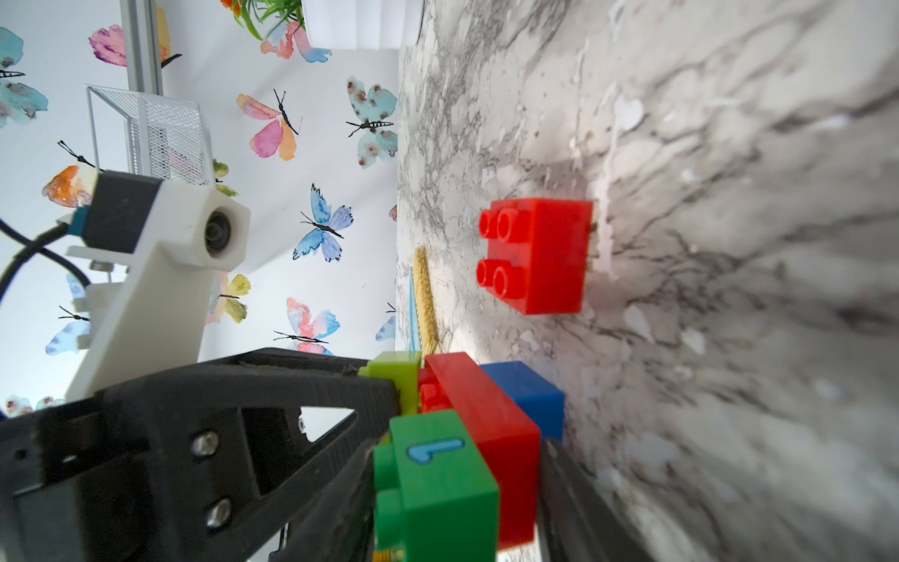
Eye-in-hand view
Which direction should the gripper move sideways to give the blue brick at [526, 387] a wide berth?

left

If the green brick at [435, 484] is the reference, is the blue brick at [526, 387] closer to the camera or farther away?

farther

